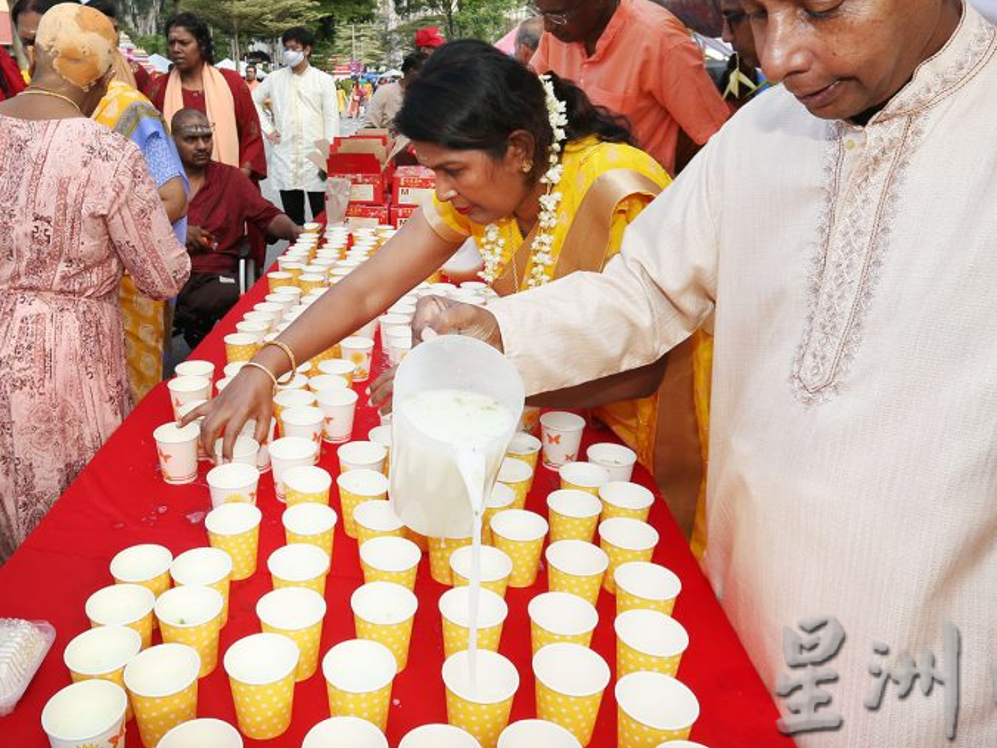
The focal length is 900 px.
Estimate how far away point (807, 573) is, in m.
0.895
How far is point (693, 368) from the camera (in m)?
1.257
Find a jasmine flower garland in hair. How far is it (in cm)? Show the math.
Location: (543, 205)
Edge pixels: (521, 288), (553, 77)
Size in pixels = sqrt((553 - 521)^2 + (288 - 77)^2) = 213 px
Physical size: about 32.6 cm
Depth = focal length * physical size / size in pixels = 900 * 32.6 / 213 = 137.7 cm
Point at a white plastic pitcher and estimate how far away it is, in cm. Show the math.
Location: (438, 450)
Edge pixels: (429, 536), (465, 337)
Size in pixels = sqrt((465 - 429)^2 + (536 - 337)^2) = 202 px
Physical size: about 20.9 cm
Depth = focal length * physical size / size in pixels = 900 * 20.9 / 202 = 93.1 cm
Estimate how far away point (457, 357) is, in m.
1.011
